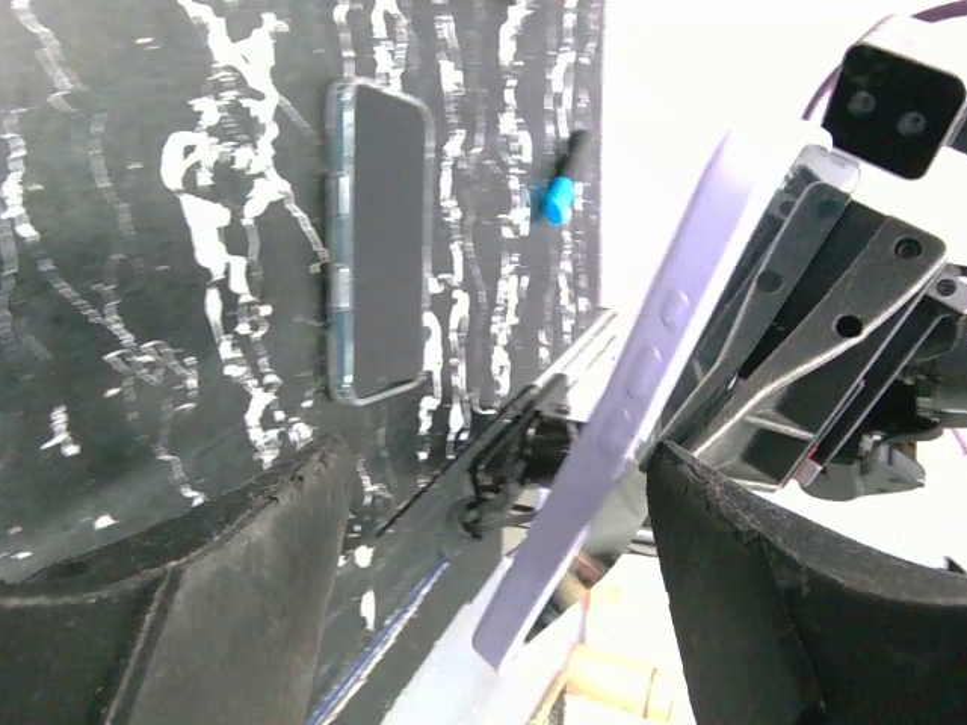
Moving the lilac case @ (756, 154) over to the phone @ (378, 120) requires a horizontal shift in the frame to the left.
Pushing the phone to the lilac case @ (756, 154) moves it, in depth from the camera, closer
